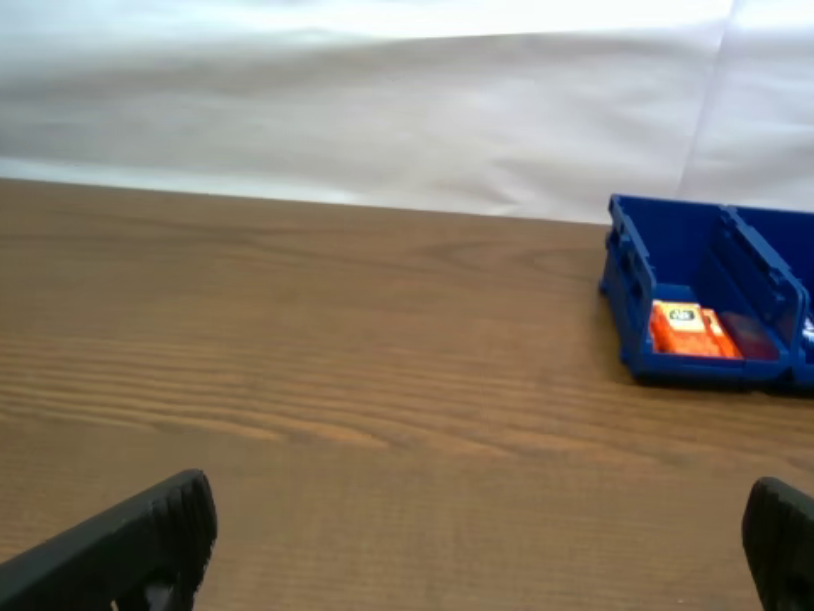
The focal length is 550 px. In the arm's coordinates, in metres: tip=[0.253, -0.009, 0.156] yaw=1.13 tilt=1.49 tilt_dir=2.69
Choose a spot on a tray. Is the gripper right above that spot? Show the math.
Tray: at (626, 292)
Spot straight below the gripper: below the image
Offset right in the image ≈ 0.108 m
Offset up in the image ≈ 0.294 m
Image right, in the arm's axes = (cos(yaw), sin(yaw)) = (cos(1.13), sin(1.13)) = (0.427, 0.904)
Image up, in the arm's axes = (-sin(yaw), cos(yaw)) = (-0.904, 0.427)
Move = offset right * image right + offset up * image up = 0.108 * (0.427, 0.904) + 0.294 * (-0.904, 0.427) = (-0.220, 0.223) m
Goal = tip + move = (0.253, -0.009) + (-0.220, 0.223) = (0.033, 0.214) m
Length of the move = sqrt((-0.220)^2 + 0.223^2) = 0.313 m
Lined up (within 0.02 m)? 0.313 >= 0.02, so no
